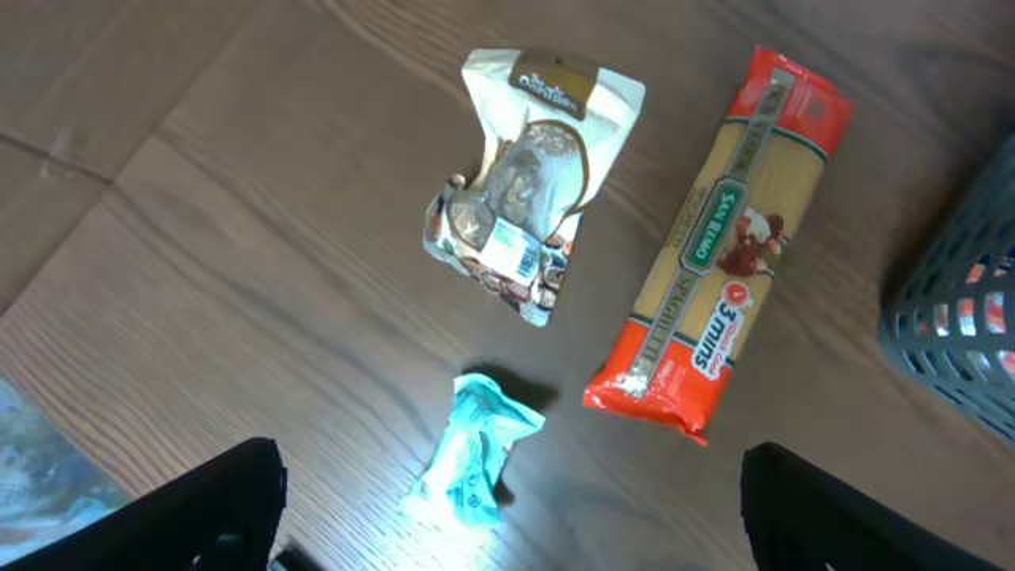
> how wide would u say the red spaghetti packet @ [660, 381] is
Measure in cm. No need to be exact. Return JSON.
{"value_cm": 8}
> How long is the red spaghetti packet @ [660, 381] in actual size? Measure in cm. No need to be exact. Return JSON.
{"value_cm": 30}
